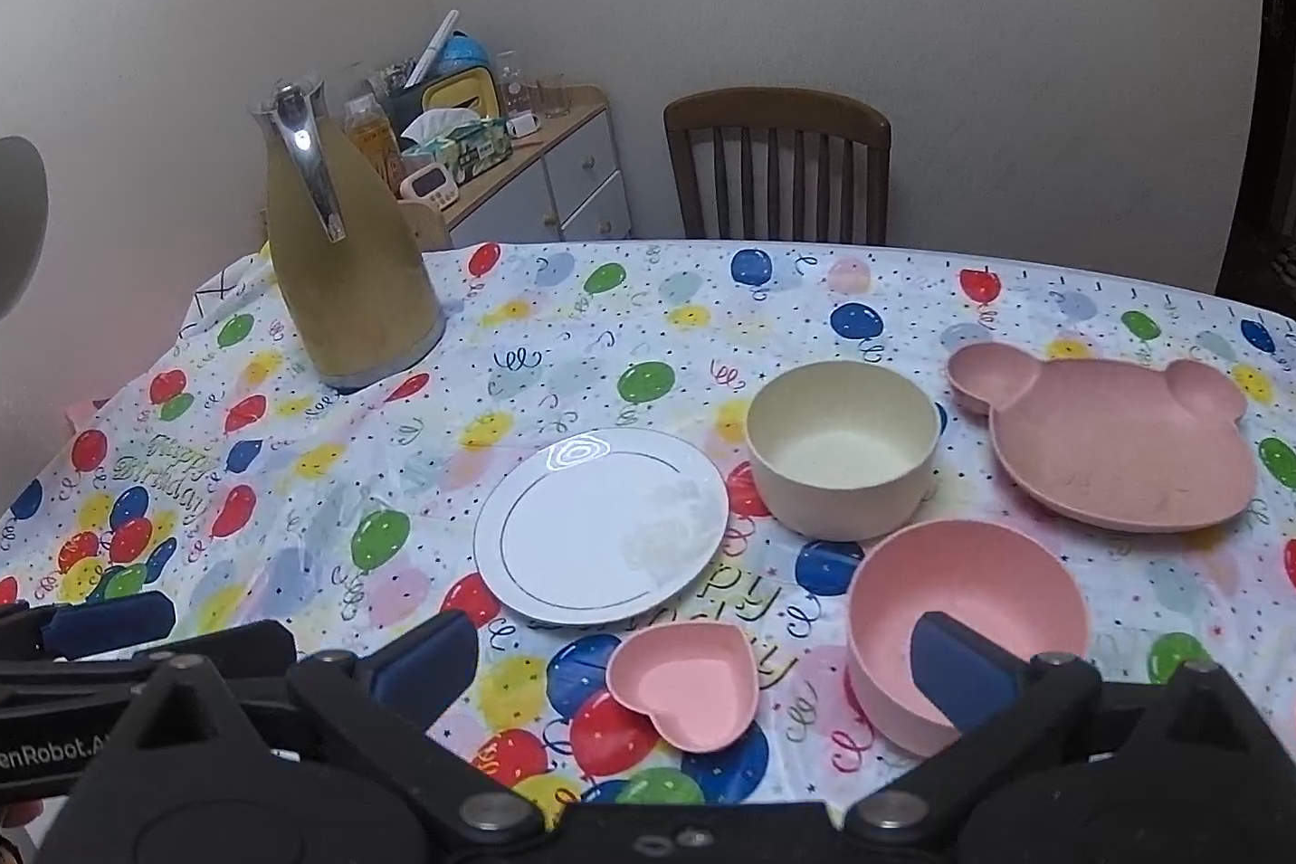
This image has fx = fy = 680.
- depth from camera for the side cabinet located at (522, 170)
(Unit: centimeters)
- 94.7 centimeters or so.
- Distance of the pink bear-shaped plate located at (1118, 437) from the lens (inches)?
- The depth is 15.8 inches.
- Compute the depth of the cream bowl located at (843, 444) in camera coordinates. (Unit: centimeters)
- Maybe 43.4 centimeters.
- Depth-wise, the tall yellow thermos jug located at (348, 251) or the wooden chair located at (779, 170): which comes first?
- The tall yellow thermos jug, I think.
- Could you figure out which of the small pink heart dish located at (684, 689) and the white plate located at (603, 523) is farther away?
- My answer is the white plate.
